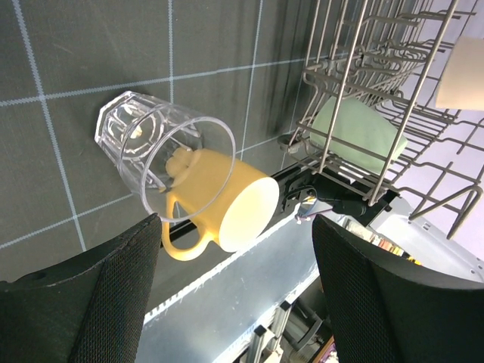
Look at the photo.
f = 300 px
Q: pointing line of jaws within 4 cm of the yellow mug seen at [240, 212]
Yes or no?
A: no
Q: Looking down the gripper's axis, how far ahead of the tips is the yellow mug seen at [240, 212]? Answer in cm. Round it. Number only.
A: 7
